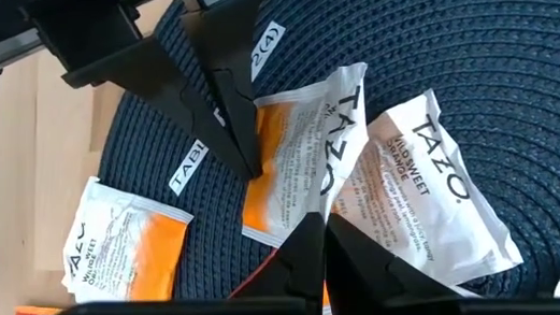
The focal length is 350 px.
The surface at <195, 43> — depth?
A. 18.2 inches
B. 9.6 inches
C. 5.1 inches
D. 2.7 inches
C.
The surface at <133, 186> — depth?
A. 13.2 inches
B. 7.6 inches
B.
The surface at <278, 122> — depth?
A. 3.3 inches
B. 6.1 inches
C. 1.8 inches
B.
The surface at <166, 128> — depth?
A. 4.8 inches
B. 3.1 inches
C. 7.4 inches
C.
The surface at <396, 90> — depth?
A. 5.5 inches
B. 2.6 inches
A.
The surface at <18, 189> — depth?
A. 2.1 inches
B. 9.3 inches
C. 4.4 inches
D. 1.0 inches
B.
